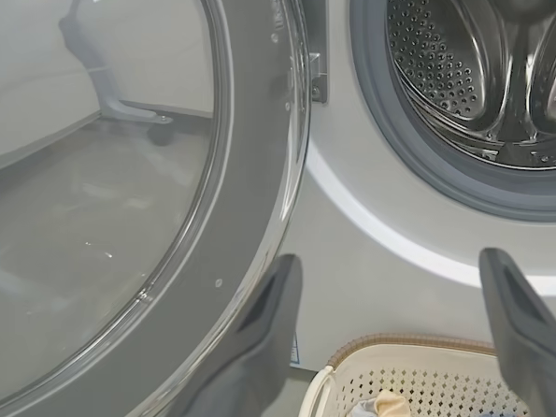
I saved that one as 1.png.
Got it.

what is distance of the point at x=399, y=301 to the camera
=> 18.7 in
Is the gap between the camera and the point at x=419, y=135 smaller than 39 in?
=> Yes
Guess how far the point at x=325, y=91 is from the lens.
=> 16.2 in
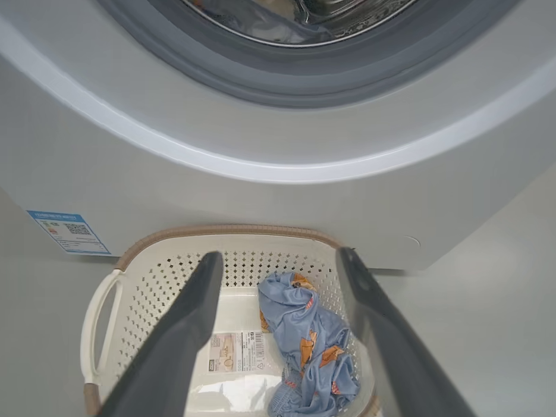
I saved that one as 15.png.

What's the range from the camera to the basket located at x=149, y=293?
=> 14.1 in
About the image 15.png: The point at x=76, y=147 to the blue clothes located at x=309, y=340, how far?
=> 12.3 in
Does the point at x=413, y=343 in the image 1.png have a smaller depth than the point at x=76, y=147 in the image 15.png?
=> No
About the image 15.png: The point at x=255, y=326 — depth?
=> 16.1 in
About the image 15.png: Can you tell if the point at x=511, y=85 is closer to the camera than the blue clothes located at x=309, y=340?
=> Yes
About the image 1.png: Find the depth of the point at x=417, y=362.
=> 19.2 in
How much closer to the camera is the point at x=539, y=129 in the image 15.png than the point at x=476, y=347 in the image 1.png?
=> 7.8 in
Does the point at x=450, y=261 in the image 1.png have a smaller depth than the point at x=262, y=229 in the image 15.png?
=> No
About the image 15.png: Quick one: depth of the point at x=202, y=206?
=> 13.2 in
